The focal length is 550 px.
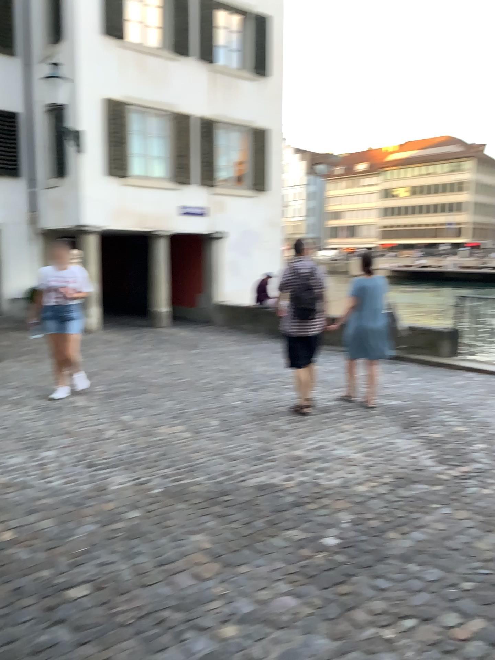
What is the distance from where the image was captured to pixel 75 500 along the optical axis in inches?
130

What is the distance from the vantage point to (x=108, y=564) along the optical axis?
103 inches

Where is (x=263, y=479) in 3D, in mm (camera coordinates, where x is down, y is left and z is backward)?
(1050, -111, -3682)

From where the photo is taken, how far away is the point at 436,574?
2.58 m

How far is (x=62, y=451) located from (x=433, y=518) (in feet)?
8.66

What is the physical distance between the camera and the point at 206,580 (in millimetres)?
2488

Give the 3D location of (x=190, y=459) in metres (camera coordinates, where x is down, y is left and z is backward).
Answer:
(1.00, 0.41, -4.04)

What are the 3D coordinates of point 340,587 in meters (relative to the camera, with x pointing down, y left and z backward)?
(1.18, -0.42, -2.45)

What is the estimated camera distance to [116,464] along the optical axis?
12.8ft

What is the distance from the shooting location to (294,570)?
2586 millimetres

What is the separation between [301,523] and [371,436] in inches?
71.7

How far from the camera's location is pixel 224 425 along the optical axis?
16.1 feet

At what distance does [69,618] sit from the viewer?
2.21 metres

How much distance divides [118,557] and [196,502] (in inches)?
27.3

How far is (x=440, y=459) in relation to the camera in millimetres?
4160

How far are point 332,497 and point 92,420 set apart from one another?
7.97 ft
